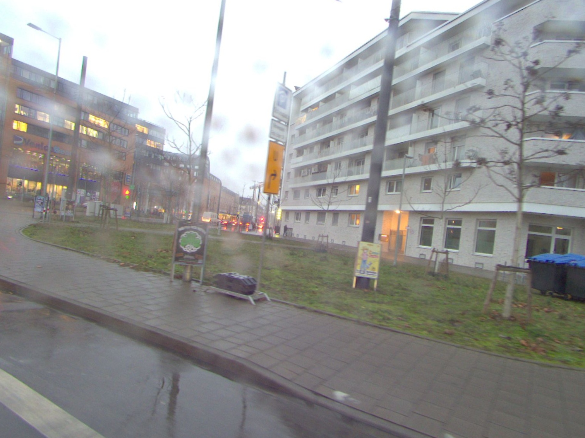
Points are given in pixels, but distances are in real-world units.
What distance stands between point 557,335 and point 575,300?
27.1 feet

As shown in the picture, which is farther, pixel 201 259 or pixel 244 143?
pixel 201 259

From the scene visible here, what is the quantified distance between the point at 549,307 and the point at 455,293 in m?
2.32

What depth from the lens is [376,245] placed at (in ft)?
32.7

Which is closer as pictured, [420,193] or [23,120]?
[420,193]

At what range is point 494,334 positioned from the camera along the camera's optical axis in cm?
653

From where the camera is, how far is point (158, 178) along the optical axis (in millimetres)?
42617

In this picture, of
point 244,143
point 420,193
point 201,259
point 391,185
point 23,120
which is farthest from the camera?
point 23,120

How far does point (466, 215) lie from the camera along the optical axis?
27704mm

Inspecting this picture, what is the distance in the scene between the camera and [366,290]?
964cm

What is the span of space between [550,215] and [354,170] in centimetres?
1976

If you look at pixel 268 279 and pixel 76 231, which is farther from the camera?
pixel 76 231

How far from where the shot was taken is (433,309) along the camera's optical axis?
8.42m

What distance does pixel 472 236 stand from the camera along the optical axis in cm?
2701

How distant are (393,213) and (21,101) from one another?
79.8m

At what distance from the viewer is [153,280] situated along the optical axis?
7880mm

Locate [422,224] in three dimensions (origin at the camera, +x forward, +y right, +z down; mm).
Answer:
(31998, 10844, 412)

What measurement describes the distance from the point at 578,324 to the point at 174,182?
129 ft

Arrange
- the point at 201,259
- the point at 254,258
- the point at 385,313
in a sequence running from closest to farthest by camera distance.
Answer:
1. the point at 385,313
2. the point at 201,259
3. the point at 254,258

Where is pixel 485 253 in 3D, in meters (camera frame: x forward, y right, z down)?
(26.20, 13.22, 2.31)

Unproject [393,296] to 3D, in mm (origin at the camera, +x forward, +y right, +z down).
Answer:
(9543, 2531, 1872)

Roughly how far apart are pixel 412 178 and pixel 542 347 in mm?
28050

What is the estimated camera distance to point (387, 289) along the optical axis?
10357 mm
